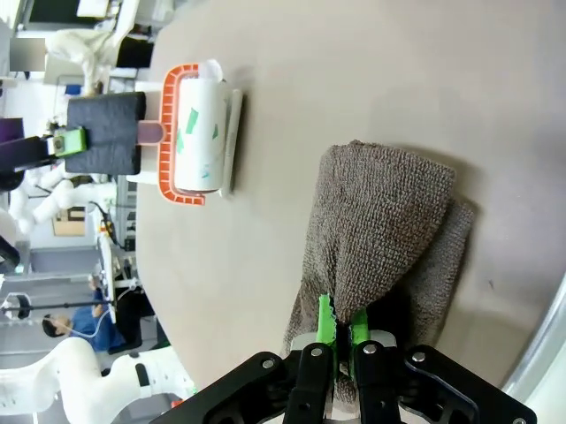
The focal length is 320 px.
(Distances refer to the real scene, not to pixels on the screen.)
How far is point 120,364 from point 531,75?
0.79 m

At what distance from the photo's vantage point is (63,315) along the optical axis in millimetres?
2305

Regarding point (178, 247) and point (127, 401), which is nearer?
point (178, 247)

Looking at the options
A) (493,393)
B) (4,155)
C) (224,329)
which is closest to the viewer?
(493,393)

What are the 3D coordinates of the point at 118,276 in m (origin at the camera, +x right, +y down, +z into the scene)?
(-1.087, 0.373, 2.006)

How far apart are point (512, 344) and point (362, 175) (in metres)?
0.11

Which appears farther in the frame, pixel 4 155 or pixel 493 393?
pixel 4 155

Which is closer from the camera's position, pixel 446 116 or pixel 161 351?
pixel 446 116

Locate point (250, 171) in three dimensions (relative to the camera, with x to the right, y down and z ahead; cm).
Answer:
(-2.5, -4.5, 28.8)

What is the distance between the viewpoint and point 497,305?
0.397 ft

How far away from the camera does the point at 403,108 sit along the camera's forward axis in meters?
0.16

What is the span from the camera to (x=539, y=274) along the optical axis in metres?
0.10

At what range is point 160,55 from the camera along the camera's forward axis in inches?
21.28

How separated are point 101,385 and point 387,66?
71.5 centimetres

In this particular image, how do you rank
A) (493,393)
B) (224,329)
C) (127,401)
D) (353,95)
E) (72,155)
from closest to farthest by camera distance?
(493,393) < (353,95) < (72,155) < (224,329) < (127,401)

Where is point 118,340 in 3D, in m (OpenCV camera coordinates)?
(-1.209, 0.901, 2.124)

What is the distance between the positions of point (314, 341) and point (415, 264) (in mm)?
57

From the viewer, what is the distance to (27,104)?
3515mm

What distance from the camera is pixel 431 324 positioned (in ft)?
0.44

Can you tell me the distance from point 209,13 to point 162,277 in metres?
0.43

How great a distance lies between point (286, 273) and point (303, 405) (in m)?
0.17

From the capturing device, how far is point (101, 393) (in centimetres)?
52.8

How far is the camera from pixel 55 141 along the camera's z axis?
0.817 ft
